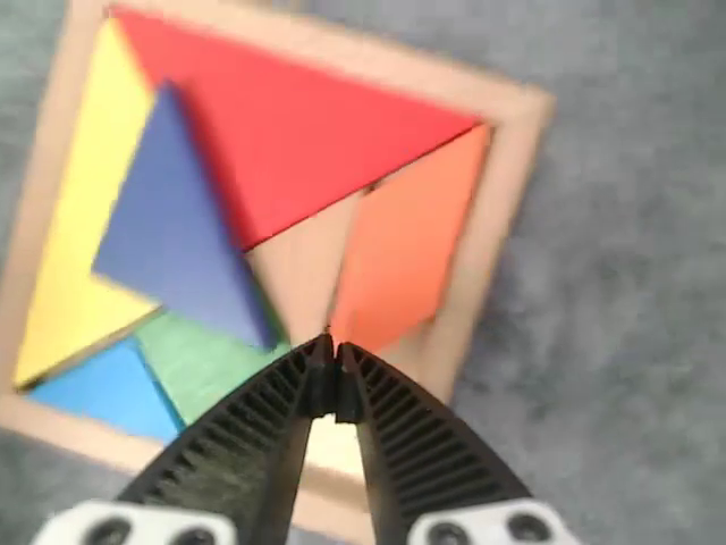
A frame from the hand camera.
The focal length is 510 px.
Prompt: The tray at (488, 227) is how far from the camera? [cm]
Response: 12.7

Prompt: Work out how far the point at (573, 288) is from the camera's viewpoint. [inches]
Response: 5.3

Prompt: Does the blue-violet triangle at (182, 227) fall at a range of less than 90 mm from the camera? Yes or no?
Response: no

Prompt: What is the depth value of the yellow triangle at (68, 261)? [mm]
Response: 137

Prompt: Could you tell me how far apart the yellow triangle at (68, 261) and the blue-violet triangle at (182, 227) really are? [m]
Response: 0.037

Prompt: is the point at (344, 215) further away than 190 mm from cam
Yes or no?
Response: no

